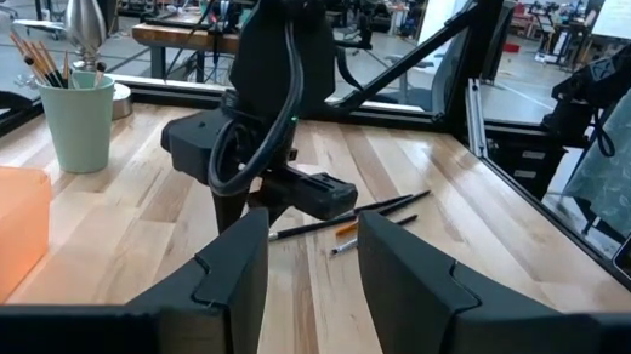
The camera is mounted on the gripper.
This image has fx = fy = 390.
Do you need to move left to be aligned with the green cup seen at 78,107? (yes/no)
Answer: Yes
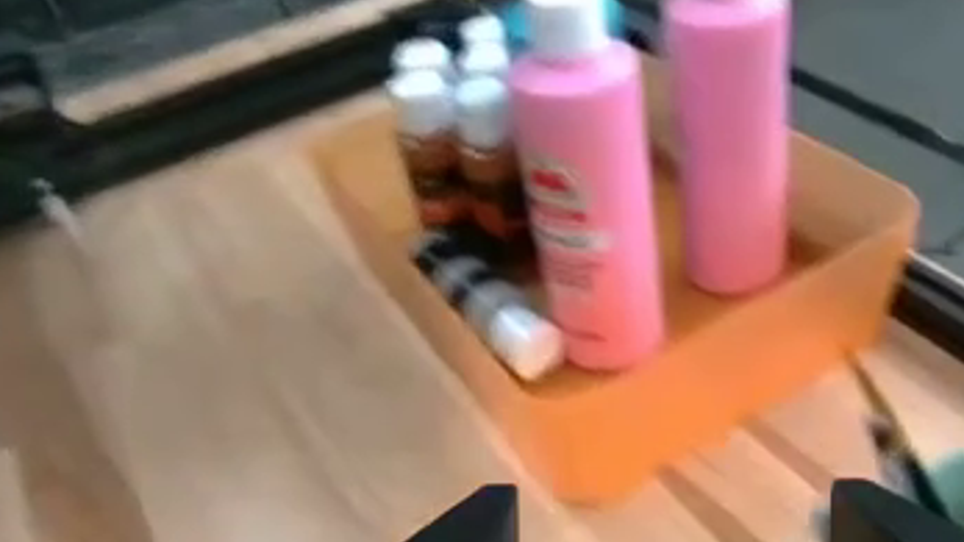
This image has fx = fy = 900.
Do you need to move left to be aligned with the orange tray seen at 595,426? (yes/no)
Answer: Yes
